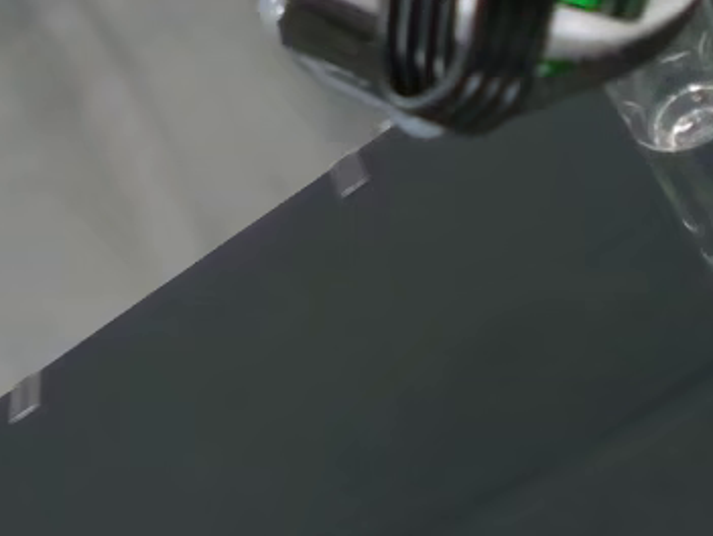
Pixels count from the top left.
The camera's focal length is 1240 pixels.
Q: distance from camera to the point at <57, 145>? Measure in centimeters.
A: 131.4 cm
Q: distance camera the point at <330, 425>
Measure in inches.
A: 24.0 in
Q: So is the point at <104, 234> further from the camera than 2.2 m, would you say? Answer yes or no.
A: no
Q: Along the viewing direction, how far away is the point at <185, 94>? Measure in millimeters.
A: 1342 mm
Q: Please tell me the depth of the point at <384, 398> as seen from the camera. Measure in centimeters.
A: 60.2 cm
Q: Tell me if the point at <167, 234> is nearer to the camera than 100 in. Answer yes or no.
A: yes
